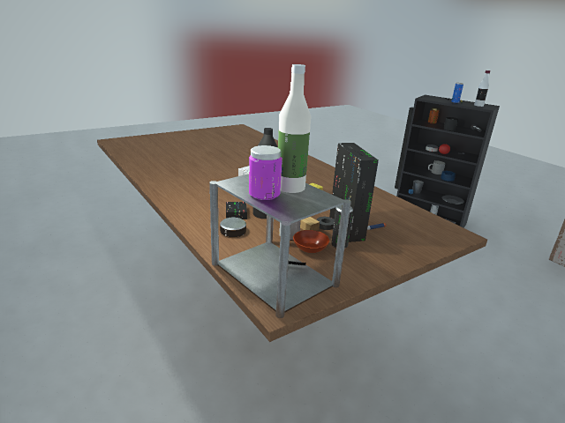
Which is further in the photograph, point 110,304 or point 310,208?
point 110,304

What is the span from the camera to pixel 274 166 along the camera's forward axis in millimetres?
946

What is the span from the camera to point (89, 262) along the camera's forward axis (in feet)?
8.289

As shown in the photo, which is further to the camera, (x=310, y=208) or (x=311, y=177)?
(x=311, y=177)

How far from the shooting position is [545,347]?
6.779ft

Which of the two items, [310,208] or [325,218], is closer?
[310,208]

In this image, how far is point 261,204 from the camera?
3.162 ft

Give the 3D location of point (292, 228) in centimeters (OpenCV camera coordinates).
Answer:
(3.2, 5.4, 129.7)

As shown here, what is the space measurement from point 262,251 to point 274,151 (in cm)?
38.7

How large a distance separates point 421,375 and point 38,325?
1842mm

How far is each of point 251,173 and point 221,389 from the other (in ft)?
3.793

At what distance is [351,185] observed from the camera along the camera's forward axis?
1279 millimetres

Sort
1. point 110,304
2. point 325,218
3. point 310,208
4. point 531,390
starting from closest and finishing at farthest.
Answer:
point 310,208
point 325,218
point 531,390
point 110,304

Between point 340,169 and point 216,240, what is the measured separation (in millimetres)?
486

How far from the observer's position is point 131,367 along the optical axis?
1.816 meters

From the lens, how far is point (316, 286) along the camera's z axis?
109.4 cm

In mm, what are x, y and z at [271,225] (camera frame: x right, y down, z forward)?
(-34, 42, 1261)

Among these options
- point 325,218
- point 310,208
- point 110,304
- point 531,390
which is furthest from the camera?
point 110,304

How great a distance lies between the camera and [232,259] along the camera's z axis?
3.909ft

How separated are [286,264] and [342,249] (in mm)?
201

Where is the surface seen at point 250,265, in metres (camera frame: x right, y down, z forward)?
(-0.092, 0.154, 1.168)

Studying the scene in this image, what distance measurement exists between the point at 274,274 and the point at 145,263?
1639mm

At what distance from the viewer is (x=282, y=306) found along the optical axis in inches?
38.06
